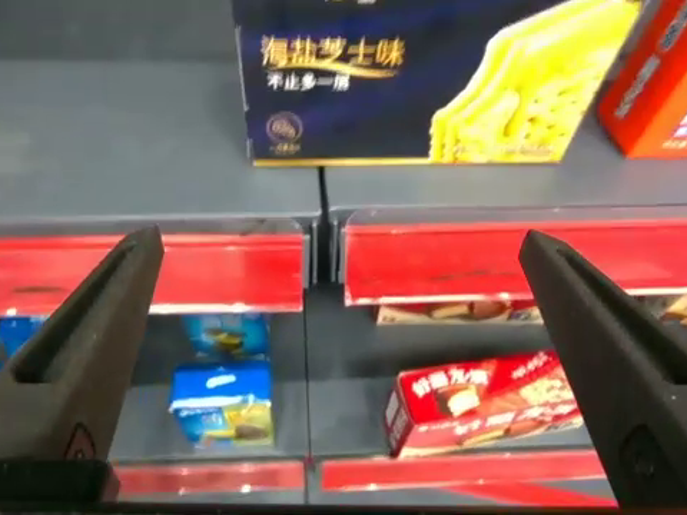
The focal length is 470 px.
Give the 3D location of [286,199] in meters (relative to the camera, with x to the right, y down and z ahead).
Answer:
(-0.028, -0.028, 0.225)

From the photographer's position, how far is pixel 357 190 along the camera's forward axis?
0.229 metres

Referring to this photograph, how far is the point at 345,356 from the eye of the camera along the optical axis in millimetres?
628

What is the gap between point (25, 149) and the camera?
0.788 feet

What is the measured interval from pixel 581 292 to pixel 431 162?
151 mm

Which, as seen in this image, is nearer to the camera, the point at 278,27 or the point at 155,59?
the point at 278,27

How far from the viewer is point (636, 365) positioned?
84mm

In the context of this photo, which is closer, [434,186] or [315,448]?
[434,186]

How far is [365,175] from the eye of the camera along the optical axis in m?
0.236

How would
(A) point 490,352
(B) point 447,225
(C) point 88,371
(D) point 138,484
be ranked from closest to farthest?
1. (C) point 88,371
2. (B) point 447,225
3. (D) point 138,484
4. (A) point 490,352

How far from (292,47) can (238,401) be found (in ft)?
1.186

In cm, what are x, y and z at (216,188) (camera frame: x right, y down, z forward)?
(-6.3, -3.5, 22.8)

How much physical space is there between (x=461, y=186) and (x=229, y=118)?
0.442 ft

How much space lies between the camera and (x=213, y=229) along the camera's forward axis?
218mm

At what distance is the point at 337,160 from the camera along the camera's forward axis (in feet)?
0.778

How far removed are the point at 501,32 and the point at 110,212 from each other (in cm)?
18.9

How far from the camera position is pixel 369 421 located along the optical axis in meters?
0.580

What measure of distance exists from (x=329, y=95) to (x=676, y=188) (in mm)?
178

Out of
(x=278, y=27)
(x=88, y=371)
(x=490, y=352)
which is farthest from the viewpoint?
(x=490, y=352)

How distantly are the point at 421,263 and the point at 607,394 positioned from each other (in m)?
0.138

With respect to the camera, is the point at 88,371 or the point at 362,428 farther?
the point at 362,428

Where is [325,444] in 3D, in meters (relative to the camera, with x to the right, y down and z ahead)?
(-0.022, 0.225, 0.562)

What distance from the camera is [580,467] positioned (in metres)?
0.571
